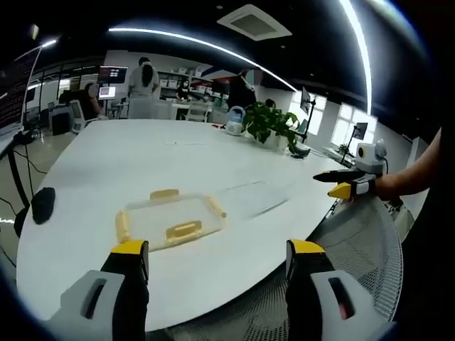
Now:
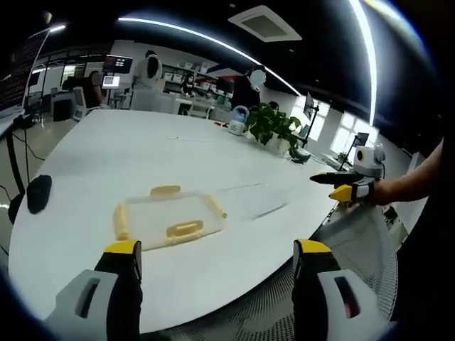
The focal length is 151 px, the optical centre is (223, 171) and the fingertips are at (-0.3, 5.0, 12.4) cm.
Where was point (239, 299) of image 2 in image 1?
[238, 298]
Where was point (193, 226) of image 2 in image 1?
[191, 227]
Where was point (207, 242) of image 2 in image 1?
[208, 242]
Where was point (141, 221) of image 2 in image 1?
[142, 225]
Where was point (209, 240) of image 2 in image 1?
[209, 240]
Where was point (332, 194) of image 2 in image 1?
[331, 192]
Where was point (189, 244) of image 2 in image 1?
[189, 244]
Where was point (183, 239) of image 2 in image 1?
[183, 240]
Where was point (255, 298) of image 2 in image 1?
[257, 296]
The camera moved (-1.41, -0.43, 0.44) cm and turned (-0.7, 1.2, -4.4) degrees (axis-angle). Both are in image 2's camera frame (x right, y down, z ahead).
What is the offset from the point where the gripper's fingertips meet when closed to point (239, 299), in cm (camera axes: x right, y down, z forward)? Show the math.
In image 1: (238, 298)
Lens distortion: too large to triangulate
Estimated depth ≈ 14.7 cm
Right of the camera ≈ 2.1 cm
Down from the camera ≈ 17.1 cm
From the fingertips = (right, down, depth) - fingertips = (2.1, 17.1, 14.7) - (-0.3, 5.0, 12.4) = (2.4, 12.1, 2.3) cm
Between the fingers? no
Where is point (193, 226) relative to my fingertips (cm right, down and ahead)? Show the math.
In image 1: (191, 227)
Lens distortion: small
With the camera's turn undone = (191, 227) rotated by (0.7, -1.2, 4.4) degrees = (184, 222)
Shift in x = 184 - 193 = -9 px, too small to triangulate
Estimated depth ≈ 21.3 cm
Right of the camera ≈ -4.6 cm
Down from the camera ≈ 8.3 cm
From the fingertips = (right, down, depth) - fingertips = (-4.6, 8.3, 21.3) - (-0.3, 5.0, 12.4) = (-4.3, 3.3, 8.9) cm
Between the fingers? no
